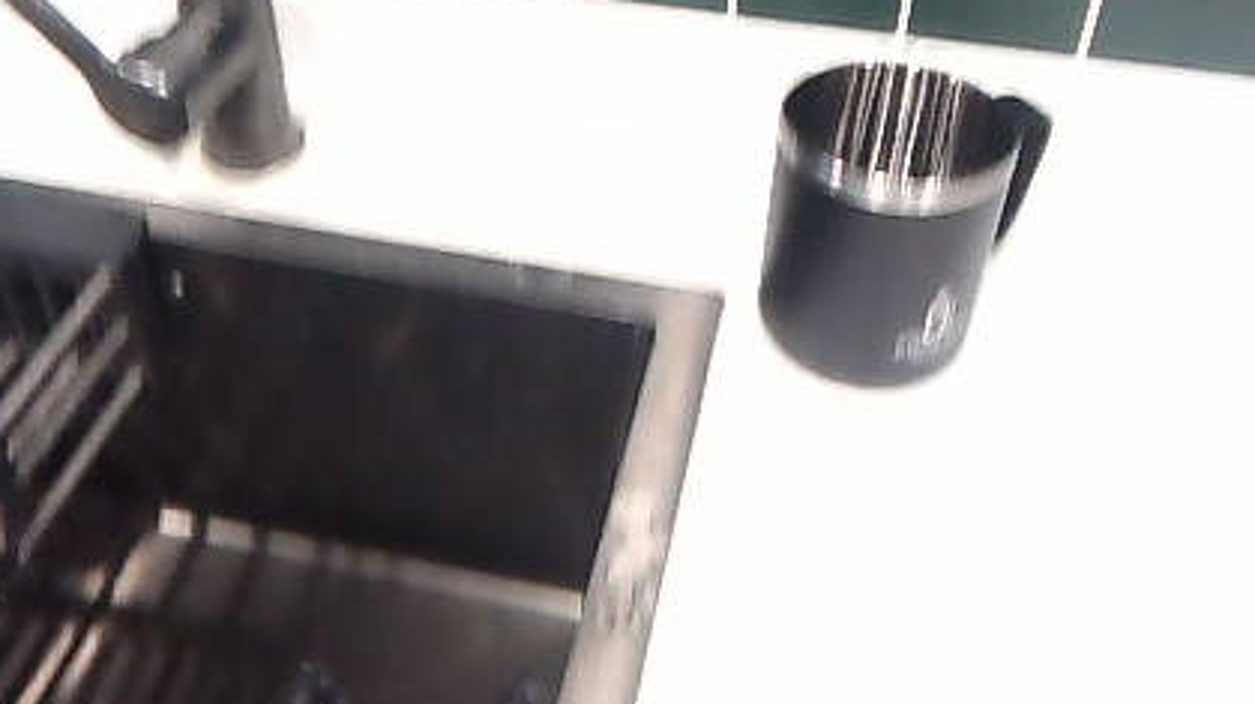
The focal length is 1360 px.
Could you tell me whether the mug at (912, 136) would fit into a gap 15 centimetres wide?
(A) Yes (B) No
A
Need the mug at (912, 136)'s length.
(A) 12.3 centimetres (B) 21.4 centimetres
A
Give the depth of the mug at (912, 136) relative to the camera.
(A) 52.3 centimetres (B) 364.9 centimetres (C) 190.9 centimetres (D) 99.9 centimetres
A
